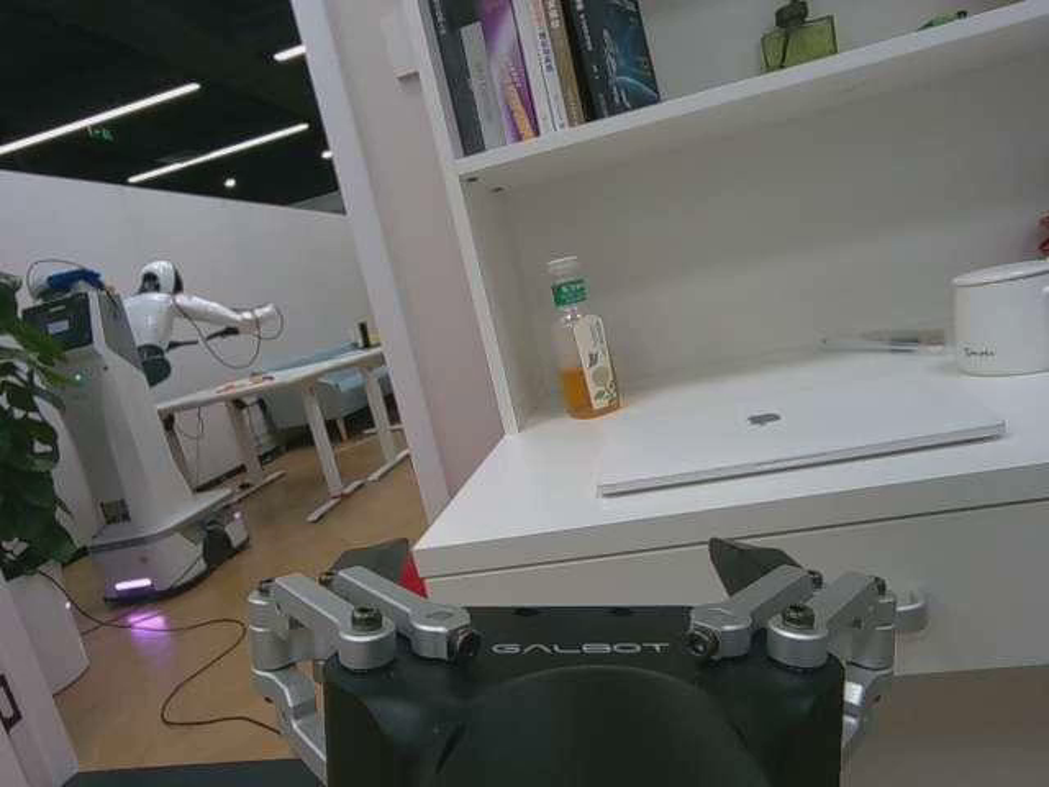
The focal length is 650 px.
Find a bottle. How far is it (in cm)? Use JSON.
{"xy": [587, 389], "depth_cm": 79.4}
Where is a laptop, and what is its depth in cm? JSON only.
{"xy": [682, 443], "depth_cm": 57.5}
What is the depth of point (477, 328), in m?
1.039
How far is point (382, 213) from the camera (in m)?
1.029
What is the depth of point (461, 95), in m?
0.794
